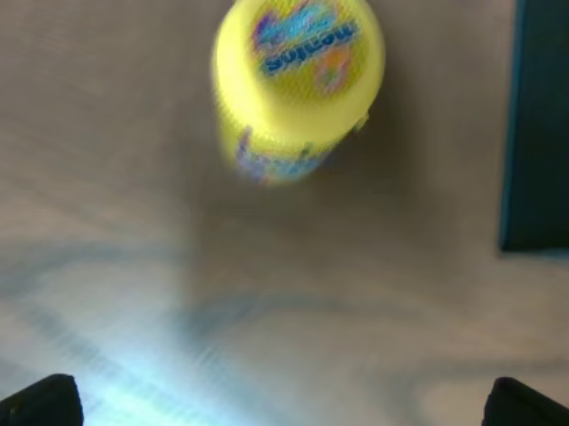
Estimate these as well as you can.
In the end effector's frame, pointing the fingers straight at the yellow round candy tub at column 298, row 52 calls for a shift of 0.7 centimeters right and 6.6 centimeters up.
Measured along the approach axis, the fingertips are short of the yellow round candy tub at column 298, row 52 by 7.8 centimeters.
